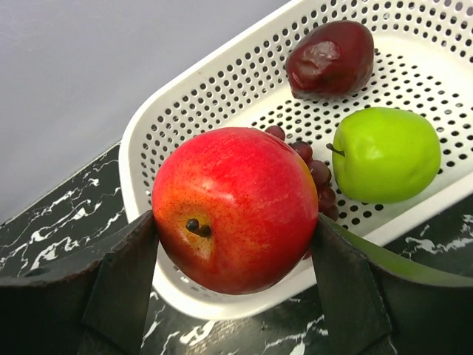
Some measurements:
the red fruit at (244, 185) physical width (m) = 0.070
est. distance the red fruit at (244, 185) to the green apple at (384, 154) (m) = 0.143
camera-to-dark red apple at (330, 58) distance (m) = 0.267
